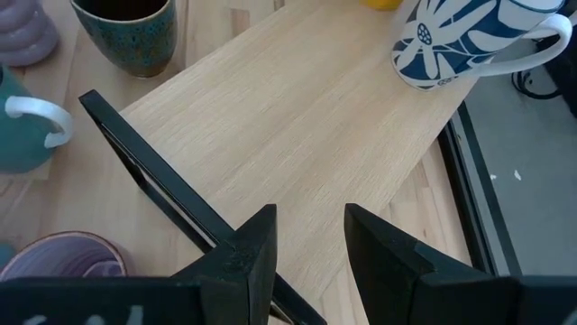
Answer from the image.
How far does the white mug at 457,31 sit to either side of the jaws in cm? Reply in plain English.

My estimate is 12.2 cm to the right.

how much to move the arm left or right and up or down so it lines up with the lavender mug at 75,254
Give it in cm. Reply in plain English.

Adjust 19.4 cm to the left and 10.5 cm down.

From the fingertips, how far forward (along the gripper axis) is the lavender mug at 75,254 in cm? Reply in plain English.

About 11.2 cm.

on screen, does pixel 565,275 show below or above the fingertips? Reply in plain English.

Pixel 565,275 appears below the fingertips in the photo.

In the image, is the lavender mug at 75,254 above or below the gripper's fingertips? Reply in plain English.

The lavender mug at 75,254 appears below the gripper's fingertips in the image.

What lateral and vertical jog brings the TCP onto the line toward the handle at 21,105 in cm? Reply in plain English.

23.3 cm to the left and 1.7 cm up.

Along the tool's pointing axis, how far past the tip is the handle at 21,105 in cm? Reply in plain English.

14.9 cm.

